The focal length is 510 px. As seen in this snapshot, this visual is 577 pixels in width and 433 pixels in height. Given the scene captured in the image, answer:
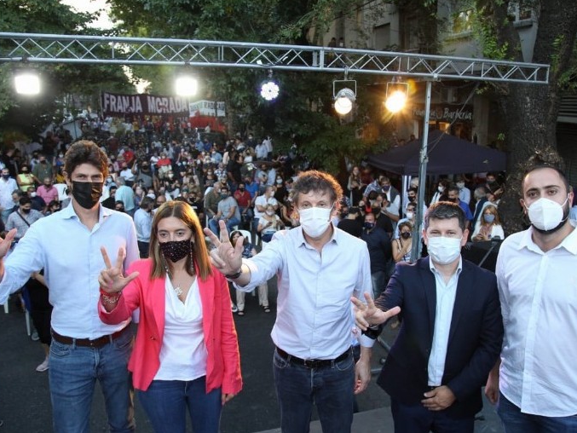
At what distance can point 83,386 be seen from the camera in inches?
115

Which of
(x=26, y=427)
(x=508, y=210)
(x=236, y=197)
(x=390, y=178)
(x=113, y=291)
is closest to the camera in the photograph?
(x=113, y=291)

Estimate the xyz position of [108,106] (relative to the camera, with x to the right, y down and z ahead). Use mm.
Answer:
(-7448, -4543, 21121)

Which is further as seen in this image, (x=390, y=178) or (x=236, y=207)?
(x=390, y=178)

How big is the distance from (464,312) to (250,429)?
2.91 m

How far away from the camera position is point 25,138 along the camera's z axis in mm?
19991

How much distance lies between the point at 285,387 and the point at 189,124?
3889 centimetres

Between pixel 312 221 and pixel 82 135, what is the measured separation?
31.4 m

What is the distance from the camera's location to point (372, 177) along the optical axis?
14.0 m

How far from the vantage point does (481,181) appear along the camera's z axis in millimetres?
13423

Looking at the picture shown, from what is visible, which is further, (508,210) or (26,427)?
(508,210)

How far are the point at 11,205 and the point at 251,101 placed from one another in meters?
6.26

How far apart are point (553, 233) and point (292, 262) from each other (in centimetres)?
139

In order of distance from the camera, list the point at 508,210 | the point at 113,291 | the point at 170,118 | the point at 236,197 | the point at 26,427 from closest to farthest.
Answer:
the point at 113,291 < the point at 26,427 < the point at 508,210 < the point at 236,197 < the point at 170,118

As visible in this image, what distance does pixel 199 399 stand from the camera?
113 inches

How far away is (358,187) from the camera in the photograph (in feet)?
41.7

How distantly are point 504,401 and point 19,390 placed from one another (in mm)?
5034

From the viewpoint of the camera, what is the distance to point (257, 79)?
1162 centimetres

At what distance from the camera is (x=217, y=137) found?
103ft

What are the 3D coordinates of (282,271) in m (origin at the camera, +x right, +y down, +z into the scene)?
(-0.03, 0.32, 2.95)

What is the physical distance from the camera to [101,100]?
69.0 feet

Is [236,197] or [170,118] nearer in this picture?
[236,197]

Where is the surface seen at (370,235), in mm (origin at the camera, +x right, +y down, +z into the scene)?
(1117, 261, 6860)
